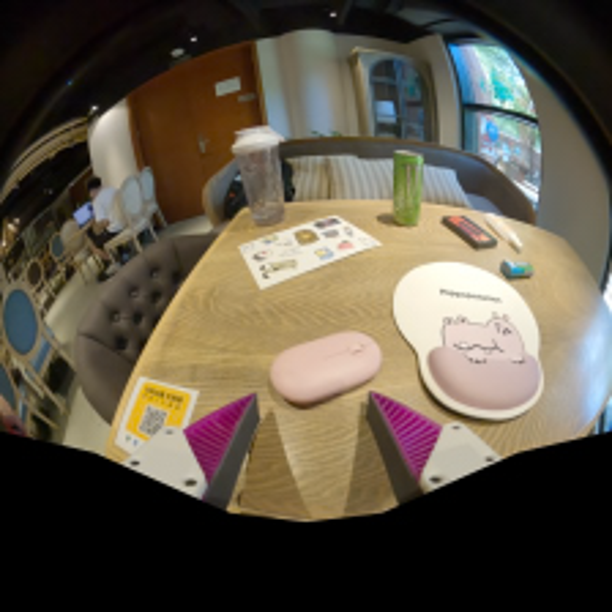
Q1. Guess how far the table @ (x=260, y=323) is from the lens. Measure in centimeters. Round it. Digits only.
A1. 29

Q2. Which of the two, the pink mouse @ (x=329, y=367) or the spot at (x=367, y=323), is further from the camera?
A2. spot at (x=367, y=323)

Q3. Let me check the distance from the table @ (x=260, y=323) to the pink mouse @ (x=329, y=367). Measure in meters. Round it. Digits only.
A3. 0.11

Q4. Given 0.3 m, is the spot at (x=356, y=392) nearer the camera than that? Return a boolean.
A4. True

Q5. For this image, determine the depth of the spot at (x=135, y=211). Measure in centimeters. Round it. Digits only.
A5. 196

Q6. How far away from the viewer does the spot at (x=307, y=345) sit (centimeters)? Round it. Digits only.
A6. 24

